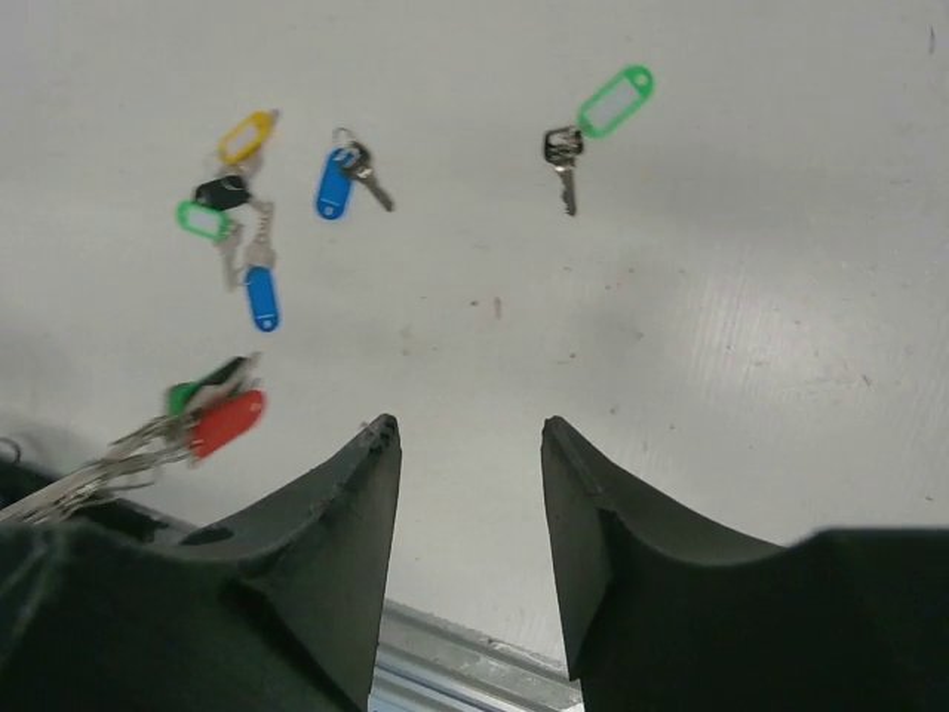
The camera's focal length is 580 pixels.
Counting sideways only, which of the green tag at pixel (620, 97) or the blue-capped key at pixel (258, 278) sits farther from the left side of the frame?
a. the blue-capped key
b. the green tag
b.
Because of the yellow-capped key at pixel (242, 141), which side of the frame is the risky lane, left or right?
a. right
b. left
b.
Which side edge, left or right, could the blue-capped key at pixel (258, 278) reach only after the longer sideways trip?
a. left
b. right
b.
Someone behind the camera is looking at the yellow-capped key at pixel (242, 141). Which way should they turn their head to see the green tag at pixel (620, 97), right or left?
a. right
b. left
a.
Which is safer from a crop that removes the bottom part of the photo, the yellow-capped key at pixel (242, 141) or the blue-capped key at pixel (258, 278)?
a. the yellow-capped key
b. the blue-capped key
a.
